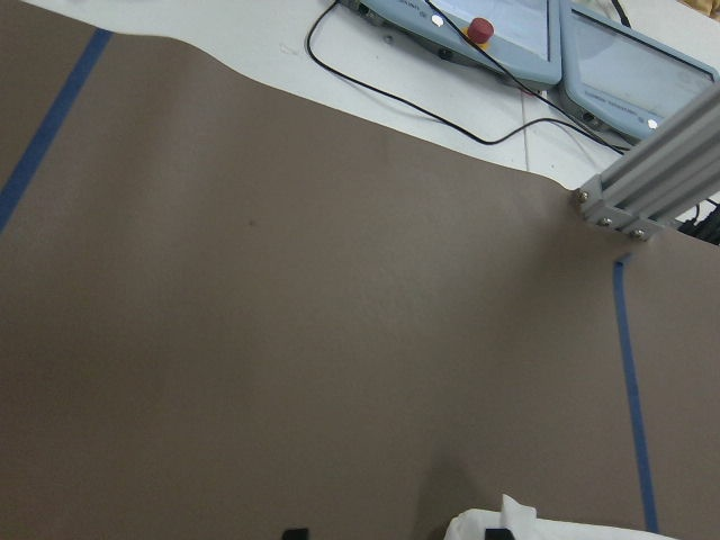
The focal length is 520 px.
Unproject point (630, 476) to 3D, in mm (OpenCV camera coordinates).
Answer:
(168, 126, 324)

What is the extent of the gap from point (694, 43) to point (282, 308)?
0.948 metres

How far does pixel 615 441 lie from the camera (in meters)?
0.333

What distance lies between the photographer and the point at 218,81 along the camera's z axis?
0.349 m

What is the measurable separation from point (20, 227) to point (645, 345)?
0.402 meters

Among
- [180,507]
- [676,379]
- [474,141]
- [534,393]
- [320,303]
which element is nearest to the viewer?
[180,507]

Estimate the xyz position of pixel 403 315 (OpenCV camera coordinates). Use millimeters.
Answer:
(26, 26, 319)

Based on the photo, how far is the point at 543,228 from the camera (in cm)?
39.8

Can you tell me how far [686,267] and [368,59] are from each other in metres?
0.379

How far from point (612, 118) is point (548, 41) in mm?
132

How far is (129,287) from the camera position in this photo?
0.876ft

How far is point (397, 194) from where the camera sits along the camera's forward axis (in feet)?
1.185

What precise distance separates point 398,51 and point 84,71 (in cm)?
38.1

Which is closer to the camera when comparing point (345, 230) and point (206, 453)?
point (206, 453)

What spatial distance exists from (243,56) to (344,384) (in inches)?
14.66

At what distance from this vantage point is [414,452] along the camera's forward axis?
281 mm

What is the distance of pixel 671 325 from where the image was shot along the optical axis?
40.1cm

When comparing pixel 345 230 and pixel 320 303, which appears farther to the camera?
pixel 345 230

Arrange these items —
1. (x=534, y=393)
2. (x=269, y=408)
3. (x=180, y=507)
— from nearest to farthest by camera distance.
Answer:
(x=180, y=507) < (x=269, y=408) < (x=534, y=393)

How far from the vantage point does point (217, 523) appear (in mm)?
234

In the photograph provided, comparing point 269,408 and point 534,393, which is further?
point 534,393

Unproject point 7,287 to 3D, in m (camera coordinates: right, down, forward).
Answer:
(-0.167, 0.007, 0.246)

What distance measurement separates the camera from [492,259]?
36.5 cm
